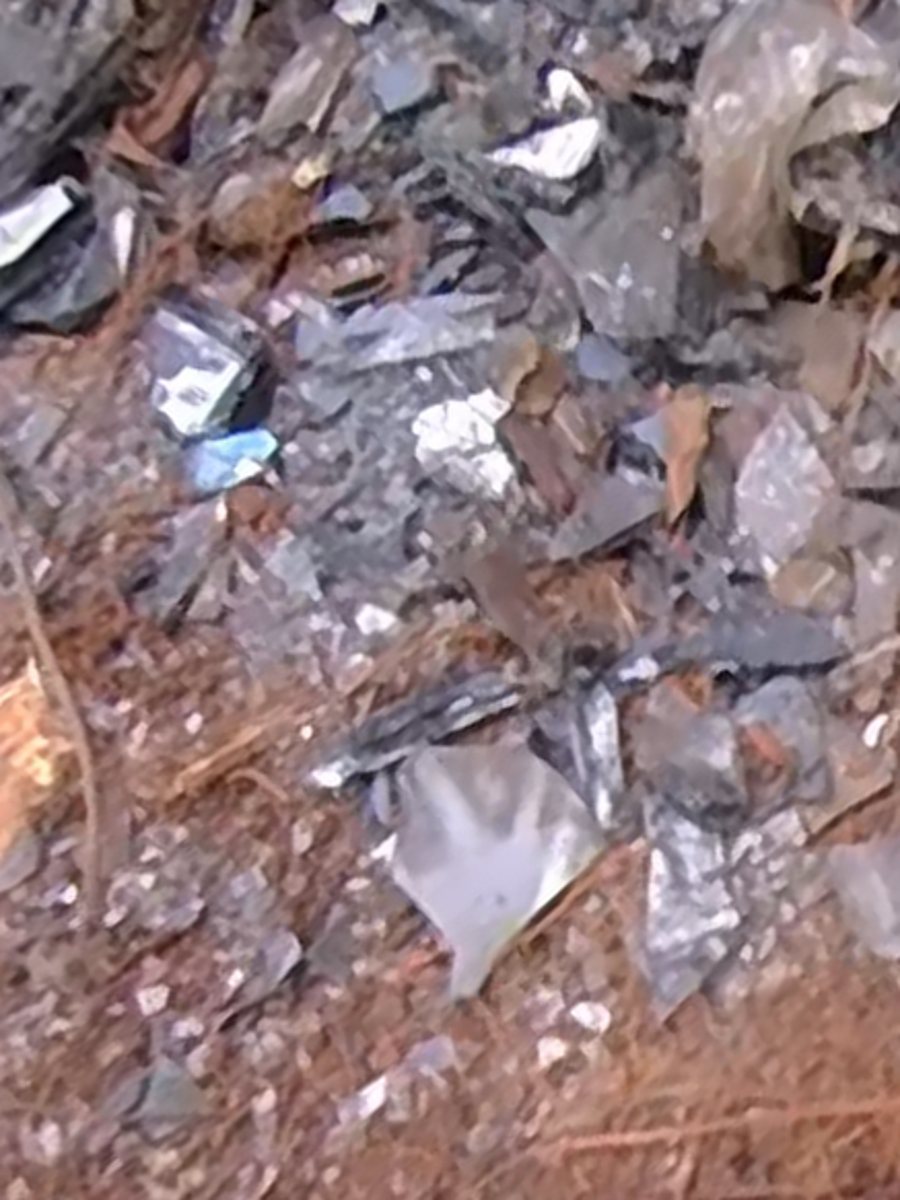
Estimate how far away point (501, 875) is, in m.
0.62
